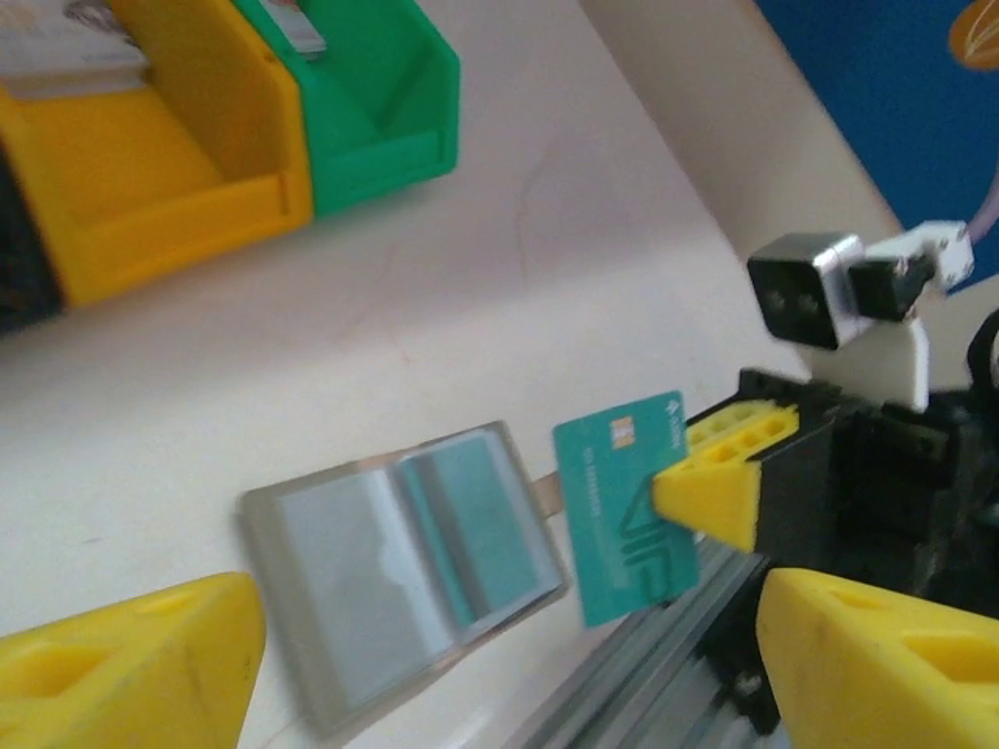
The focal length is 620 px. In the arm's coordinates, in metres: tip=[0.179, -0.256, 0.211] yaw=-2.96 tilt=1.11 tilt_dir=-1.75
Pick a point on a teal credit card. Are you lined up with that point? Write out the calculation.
Teal credit card: at (487, 523)
Where the gripper would land if lowered straight down: (212, 686)
Error right in the image ≈ 0.117 m
Error up in the image ≈ 0.081 m
Image right, in the arm's axes = (cos(yaw), sin(yaw)) = (cos(-2.96), sin(-2.96)) = (-0.984, -0.181)
Image up, in the arm's axes = (-sin(yaw), cos(yaw)) = (0.181, -0.984)
Move = error right × image right + error up × image up = 0.117 × (-0.984, -0.181) + 0.081 × (0.181, -0.984) = (-0.100, -0.101) m
New position = tip + move = (0.179, -0.256) + (-0.100, -0.101) = (0.079, -0.357) m
Distance to move = √((-0.100)² + (-0.101)²) = 0.142 m
Lined up (within 0.02 m)? 0.142 ≥ 0.02, so no
